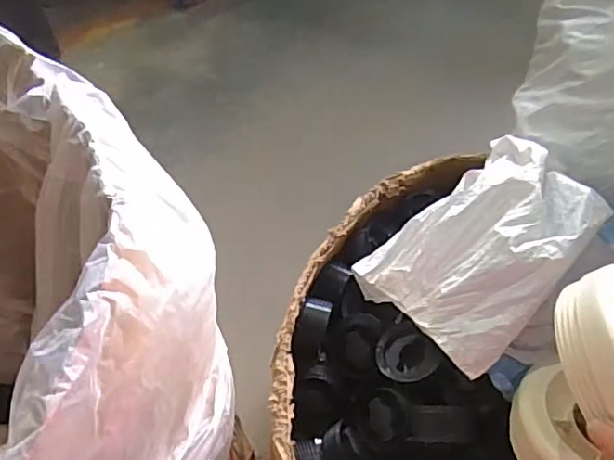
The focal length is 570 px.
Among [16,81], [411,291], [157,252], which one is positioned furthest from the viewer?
[411,291]

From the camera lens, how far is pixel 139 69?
1425 millimetres

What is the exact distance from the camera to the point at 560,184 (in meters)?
0.543

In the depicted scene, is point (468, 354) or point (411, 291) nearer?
point (468, 354)

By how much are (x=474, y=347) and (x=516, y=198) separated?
145 mm

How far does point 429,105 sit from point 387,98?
0.330ft

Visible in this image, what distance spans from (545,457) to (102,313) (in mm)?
357

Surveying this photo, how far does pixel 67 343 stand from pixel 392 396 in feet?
1.169

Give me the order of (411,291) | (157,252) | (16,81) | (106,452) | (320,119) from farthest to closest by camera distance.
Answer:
(320,119), (411,291), (16,81), (157,252), (106,452)

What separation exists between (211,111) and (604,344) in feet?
3.645

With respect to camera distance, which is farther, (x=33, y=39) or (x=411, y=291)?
(x=33, y=39)

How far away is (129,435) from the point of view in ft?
1.201

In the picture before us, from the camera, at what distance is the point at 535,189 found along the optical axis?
0.517 m

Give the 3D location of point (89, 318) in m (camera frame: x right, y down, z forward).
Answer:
(-0.118, 0.049, 0.323)

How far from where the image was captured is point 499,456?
0.549m

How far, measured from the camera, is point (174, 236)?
418 millimetres

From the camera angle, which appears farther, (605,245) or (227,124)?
(227,124)

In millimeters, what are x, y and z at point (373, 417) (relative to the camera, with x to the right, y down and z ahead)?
(69, 192, 584)

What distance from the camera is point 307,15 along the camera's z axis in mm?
1836

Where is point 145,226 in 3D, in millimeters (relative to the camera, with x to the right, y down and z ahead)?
(-107, -2, 390)

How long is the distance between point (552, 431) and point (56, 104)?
47.4 centimetres

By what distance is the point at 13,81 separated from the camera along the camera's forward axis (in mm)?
497

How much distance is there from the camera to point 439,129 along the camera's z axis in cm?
118.3
